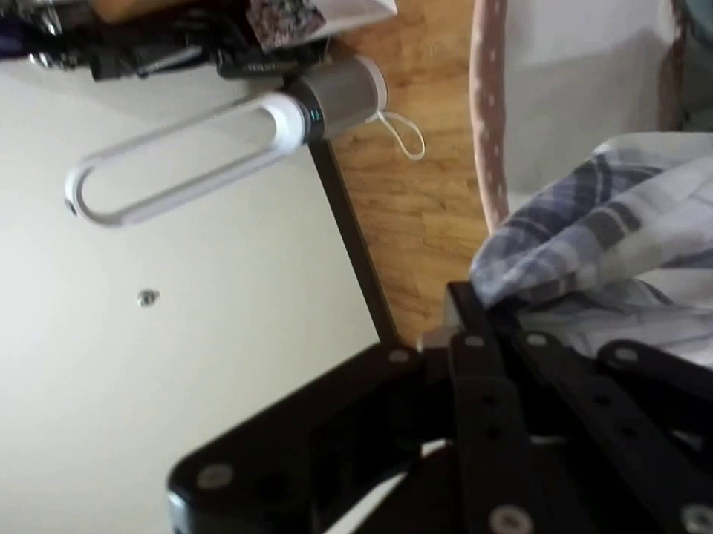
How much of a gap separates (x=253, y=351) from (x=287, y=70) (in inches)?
45.35

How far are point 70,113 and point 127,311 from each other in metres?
0.719

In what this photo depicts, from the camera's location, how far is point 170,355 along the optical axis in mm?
2171

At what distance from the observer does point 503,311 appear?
14.4cm

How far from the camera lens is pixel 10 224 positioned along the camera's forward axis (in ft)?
5.982

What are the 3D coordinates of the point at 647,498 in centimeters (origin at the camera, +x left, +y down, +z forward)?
(-3.9, 3.1, 7.2)

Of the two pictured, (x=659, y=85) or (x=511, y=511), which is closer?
(x=511, y=511)

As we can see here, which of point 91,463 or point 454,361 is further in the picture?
point 91,463

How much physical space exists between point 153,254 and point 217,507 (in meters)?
2.147

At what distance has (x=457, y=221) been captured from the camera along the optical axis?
6.539ft

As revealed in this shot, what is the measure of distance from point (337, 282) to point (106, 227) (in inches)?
48.52

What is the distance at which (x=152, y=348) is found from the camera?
2.132m

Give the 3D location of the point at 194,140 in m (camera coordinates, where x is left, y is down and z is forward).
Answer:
(0.565, -0.445, 1.938)

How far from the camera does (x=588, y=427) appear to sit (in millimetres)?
90

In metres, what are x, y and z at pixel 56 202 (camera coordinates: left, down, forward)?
(1.010, -0.217, 1.886)

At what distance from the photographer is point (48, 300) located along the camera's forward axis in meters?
1.918

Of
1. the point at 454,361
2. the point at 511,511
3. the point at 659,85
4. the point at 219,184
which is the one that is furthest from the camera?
the point at 219,184

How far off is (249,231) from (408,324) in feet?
3.088

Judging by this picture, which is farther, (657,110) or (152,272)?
(152,272)

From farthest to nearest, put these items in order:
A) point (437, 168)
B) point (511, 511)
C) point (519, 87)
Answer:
point (437, 168)
point (519, 87)
point (511, 511)

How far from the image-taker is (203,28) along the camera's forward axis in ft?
6.105

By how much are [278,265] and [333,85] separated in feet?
2.843

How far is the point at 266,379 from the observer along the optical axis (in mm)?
2393
